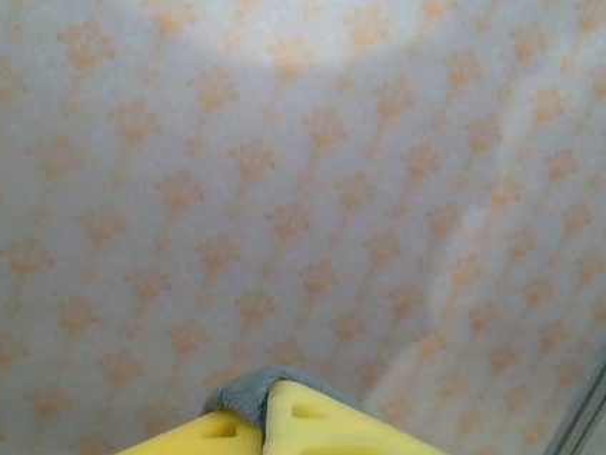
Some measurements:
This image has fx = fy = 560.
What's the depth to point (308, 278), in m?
Looks like 0.740m.
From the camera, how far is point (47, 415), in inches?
Around 27.0in.
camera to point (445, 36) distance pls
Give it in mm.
Point (445, 36) sits about 678mm away.
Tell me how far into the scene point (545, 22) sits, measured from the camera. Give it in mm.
Roughly 713mm from the viewpoint.
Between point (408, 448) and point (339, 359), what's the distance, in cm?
It comes to 75.2cm.
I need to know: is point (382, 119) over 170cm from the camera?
no
